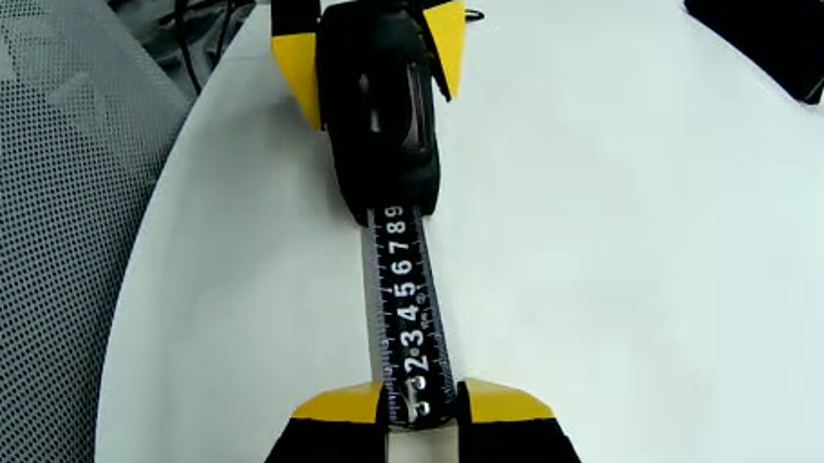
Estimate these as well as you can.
the tape measure at pixel (407, 315) how wide
A rough figure will do. Tell me briefly.
2 cm or so.

Distance of the tape measure at pixel (407, 315) from the lens? A rough figure will do. Tell me briefly.
Maybe 13 cm.

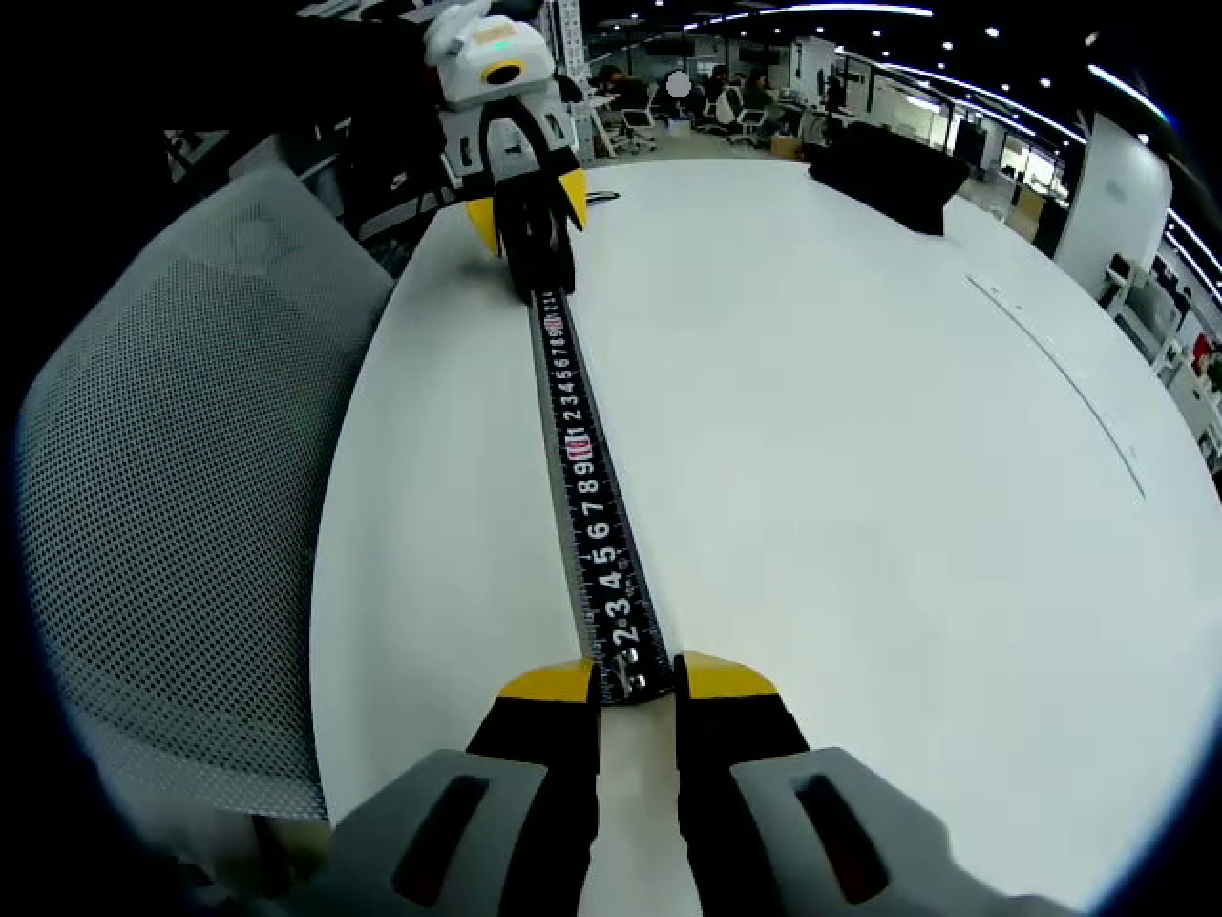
Distance of the tape measure at pixel (617, 621) from the lens? A rough figure will do. Tell me briefly.
Maybe 12 cm.

